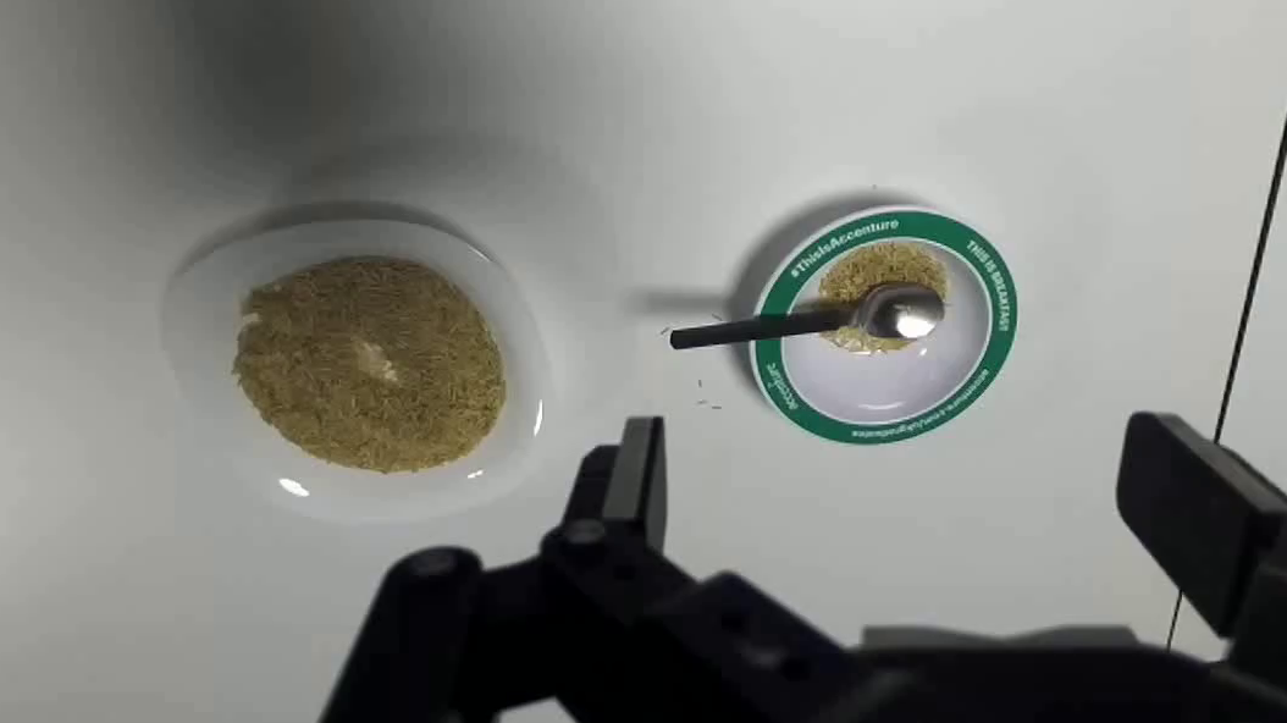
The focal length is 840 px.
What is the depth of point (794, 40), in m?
0.462
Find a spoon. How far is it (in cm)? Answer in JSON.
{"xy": [895, 312], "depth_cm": 51.9}
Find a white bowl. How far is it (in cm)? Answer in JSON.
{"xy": [331, 492], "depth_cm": 55.1}
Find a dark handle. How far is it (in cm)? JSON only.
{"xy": [815, 321], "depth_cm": 49.9}
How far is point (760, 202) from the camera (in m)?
0.507
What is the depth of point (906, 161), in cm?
50.5
